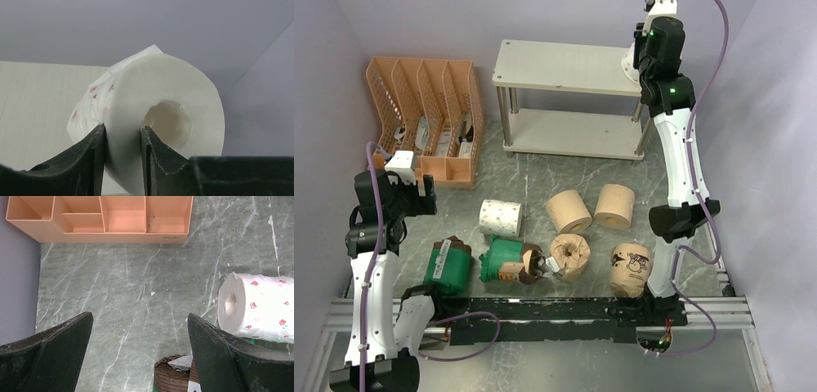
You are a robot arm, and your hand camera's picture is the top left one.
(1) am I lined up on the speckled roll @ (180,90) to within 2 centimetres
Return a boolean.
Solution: false
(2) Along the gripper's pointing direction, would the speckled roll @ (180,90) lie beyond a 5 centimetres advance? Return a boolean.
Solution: false
